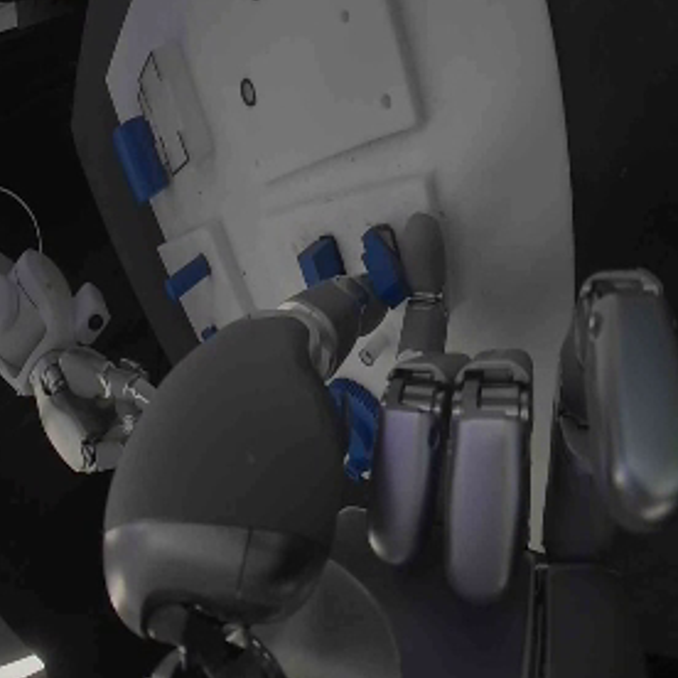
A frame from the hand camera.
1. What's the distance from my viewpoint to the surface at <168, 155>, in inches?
~9 in
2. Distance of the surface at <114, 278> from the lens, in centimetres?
~111 cm
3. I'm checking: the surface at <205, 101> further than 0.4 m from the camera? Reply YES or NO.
NO
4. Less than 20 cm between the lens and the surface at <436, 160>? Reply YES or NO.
YES
